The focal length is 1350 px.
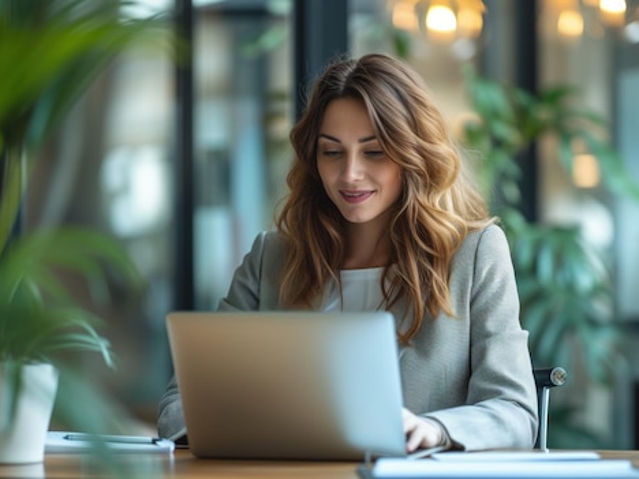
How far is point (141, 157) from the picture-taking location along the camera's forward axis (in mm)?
6223

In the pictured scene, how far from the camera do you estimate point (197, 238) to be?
6060 mm

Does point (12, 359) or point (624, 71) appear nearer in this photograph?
point (12, 359)

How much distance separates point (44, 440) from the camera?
216cm

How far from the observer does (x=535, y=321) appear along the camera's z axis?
5.00 metres

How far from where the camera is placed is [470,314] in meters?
2.76

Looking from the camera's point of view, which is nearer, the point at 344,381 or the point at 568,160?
the point at 344,381

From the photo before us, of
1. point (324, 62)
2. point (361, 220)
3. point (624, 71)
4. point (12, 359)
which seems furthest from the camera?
point (624, 71)

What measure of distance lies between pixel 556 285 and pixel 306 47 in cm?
136

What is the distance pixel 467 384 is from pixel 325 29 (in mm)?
2099

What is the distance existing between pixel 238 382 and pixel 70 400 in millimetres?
707

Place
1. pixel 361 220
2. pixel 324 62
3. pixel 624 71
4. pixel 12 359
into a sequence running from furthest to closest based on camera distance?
pixel 624 71 > pixel 324 62 > pixel 361 220 > pixel 12 359

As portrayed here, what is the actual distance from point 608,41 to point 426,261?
10.3 feet

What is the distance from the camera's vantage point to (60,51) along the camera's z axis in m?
1.49

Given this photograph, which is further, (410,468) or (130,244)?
(130,244)

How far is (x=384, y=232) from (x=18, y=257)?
1491mm

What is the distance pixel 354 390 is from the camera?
6.88 feet

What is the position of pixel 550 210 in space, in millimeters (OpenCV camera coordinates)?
(1001, -124, 5835)

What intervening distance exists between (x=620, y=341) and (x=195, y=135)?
2039 mm

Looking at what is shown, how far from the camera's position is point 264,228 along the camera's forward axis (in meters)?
5.90

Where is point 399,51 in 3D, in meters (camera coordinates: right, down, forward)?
(0.31, -0.74, 5.29)

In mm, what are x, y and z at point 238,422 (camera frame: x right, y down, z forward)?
(-131, 296, 2189)

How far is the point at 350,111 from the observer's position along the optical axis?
112 inches
